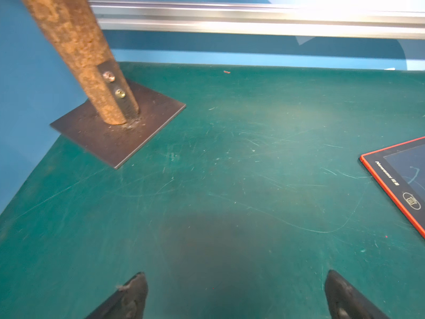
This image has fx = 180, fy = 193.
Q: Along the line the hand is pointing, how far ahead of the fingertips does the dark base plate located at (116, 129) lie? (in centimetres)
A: Close to 19.0 cm.
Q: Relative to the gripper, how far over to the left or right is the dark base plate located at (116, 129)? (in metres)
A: Close to 0.171 m to the left.
